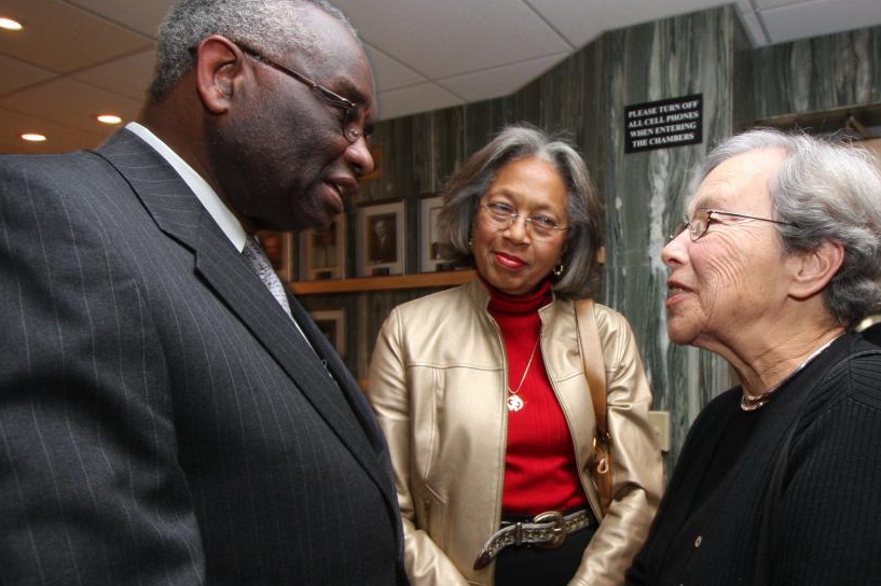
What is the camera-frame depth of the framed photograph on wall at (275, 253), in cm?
476.2
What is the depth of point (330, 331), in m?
4.51
